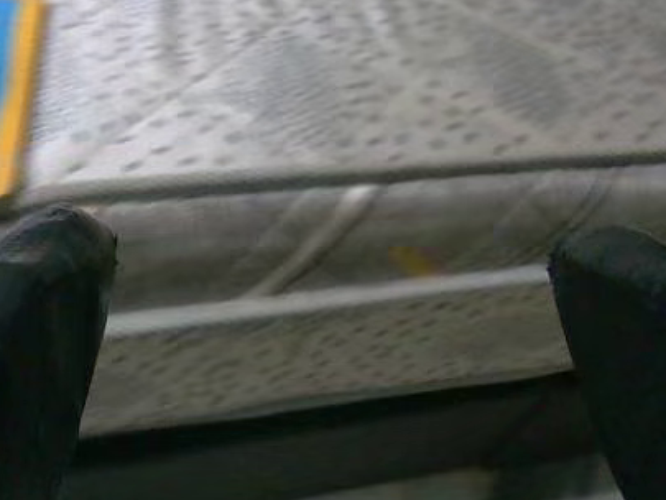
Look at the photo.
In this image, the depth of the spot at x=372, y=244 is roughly 14.4 inches.
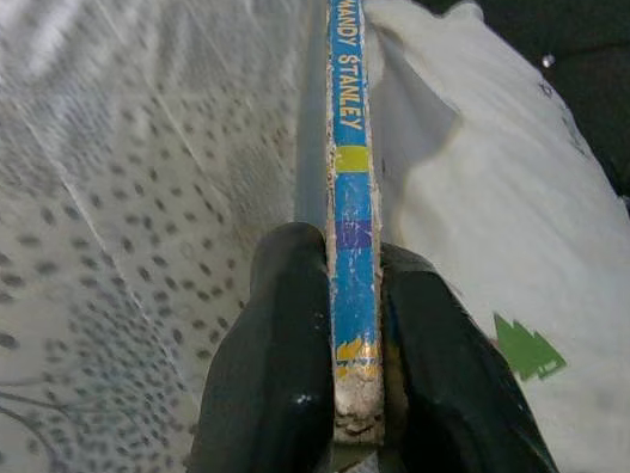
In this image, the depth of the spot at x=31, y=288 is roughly 7.9 inches.
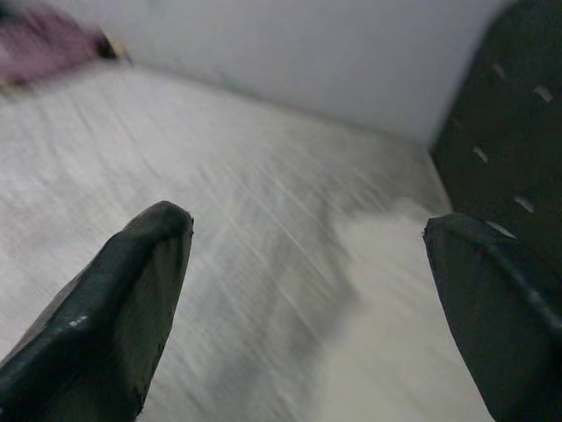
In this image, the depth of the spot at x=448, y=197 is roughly 39.4 inches.
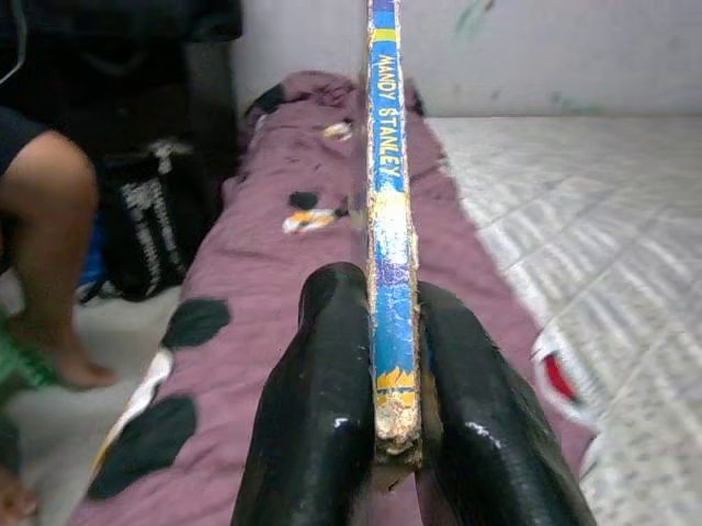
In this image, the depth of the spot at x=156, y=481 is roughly 12.8 inches.
